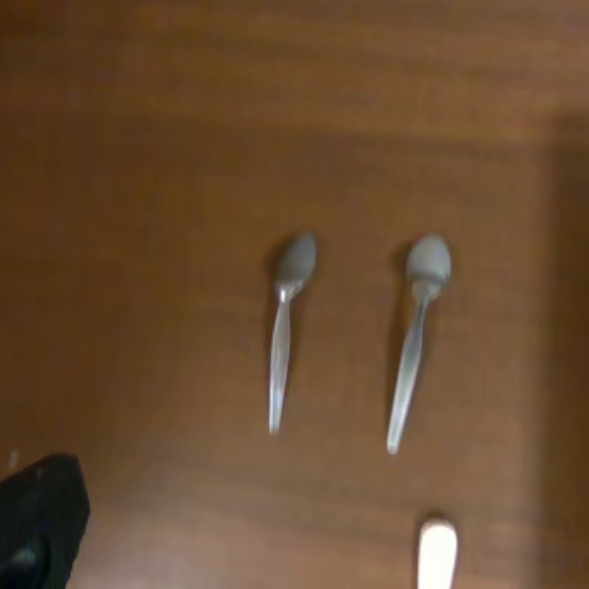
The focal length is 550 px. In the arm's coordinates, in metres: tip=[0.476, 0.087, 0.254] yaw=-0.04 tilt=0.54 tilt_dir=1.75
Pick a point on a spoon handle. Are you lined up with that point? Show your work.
Spoon handle: pixel (281, 334)
Going straight down, the gripper lands at: (399, 369)
Gap right in the image ≈ -0.076 m
Gap up in the image ≈ 0.022 m
Image right, in the arm's axes = (cos(yaw), sin(yaw)) = (cos(-0.04), sin(-0.04)) = (0.999, -0.040)
Image up, in the arm's axes = (-sin(yaw), cos(yaw)) = (0.040, 0.999)
Move = gap right * image right + gap up * image up = -0.076 * (0.999, -0.040) + 0.022 * (0.040, 0.999) = (-0.075, 0.025) m
New position = tip + move = (0.476, 0.087) + (-0.075, 0.025) = (0.401, 0.112) m
Distance to move = sqrt((-0.075)^2 + 0.025^2) = 0.079 m
Lined up (within 0.02 m)? 0.079 >= 0.02, so no
